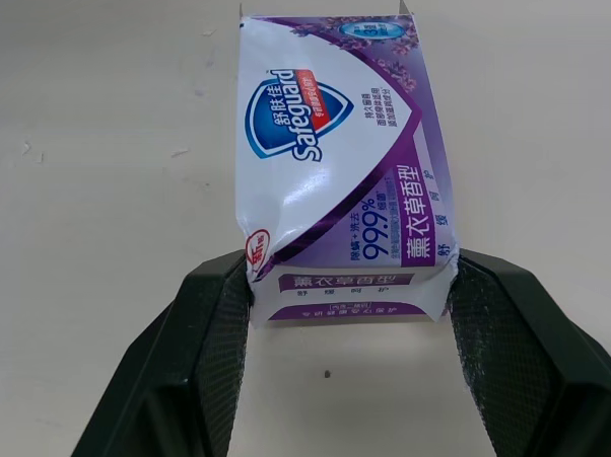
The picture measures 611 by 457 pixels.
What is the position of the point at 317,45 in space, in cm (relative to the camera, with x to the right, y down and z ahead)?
(0.4, -5.4, 11.8)

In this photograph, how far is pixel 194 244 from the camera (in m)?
0.119

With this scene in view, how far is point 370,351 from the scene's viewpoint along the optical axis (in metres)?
0.104

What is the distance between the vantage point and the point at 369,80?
0.111 metres

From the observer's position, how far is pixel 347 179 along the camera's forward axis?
92 mm

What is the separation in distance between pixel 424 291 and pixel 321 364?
0.032 metres

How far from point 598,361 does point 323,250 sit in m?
0.051

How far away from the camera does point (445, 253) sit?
87 millimetres

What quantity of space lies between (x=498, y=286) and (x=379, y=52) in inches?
3.13

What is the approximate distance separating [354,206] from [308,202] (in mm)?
10

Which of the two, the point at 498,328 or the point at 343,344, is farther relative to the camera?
the point at 343,344

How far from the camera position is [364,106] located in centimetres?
10.5

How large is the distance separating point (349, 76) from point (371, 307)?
6.4 cm

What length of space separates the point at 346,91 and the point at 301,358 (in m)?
0.072

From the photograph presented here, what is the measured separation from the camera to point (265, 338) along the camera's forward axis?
0.105 m

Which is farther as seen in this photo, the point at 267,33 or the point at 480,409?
the point at 267,33

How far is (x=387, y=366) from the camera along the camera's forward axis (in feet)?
0.334

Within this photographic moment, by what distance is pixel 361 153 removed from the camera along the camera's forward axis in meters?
0.096

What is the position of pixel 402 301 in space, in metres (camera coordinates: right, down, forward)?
(0.024, 0.018, 0.099)

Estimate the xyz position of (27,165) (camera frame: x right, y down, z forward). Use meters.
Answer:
(-0.093, -0.021, 0.134)

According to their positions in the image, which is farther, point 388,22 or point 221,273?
point 388,22
